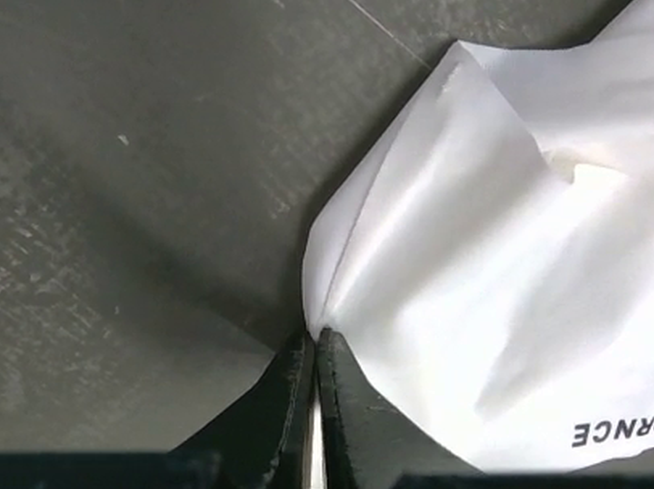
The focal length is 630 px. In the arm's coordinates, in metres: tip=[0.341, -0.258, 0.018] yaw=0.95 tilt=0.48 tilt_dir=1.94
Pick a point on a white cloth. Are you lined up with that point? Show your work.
White cloth: pixel (562, 266)
Where the gripper would land: (313, 345)
Error right in the image: about 0.063 m
Error up in the image: about 0.014 m
Image right, in the arm's axes = (cos(yaw), sin(yaw)) = (cos(0.95), sin(0.95)) = (0.582, 0.813)
Image up, in the arm's axes = (-sin(yaw), cos(yaw)) = (-0.813, 0.582)
Move = error right * image right + error up * image up = 0.063 * (0.582, 0.813) + 0.014 * (-0.813, 0.582) = (0.025, 0.059) m
Target = tip + move = (0.341, -0.258) + (0.025, 0.059) = (0.366, -0.199) m
Distance to move = sqrt(0.025^2 + 0.059^2) = 0.064 m
Lined up (within 0.02 m)? 0.064 >= 0.02, so no
